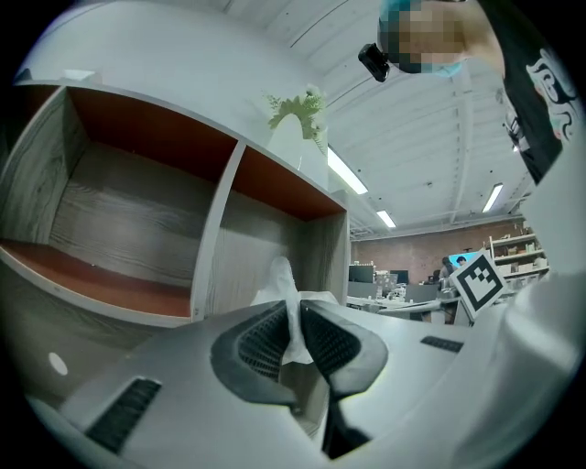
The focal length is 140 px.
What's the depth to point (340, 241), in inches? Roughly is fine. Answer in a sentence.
The camera sees point (340, 241) at a depth of 12 in.
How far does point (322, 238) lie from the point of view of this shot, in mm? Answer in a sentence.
Point (322, 238) lies at roughly 331 mm from the camera.
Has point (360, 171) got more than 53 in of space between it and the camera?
yes
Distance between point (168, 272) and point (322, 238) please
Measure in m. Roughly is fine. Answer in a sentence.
The distance from point (168, 272) to point (322, 238) is 0.32 m.
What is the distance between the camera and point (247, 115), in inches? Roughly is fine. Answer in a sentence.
From where the picture was taken, point (247, 115) is about 12 in away.
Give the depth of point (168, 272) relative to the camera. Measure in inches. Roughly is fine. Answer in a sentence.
Along the camera's viewing axis, point (168, 272) is 7 in out.
